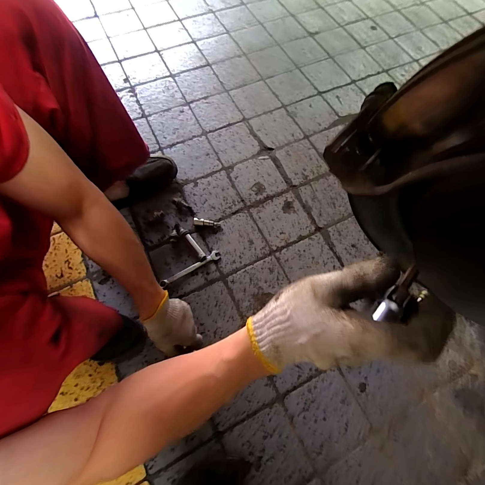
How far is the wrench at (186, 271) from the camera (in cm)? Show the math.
Edges: (161, 286), (220, 253)
Actual size across the line of sight ≈ 17.9 cm
Size in pixels = √((220 − 161)² + (286 − 253)²) = 68 px
Focal length ≈ 240 px
Distance = focal length × actual size / size in pixels = 240 × 17.9 / 68 = 63.2 cm
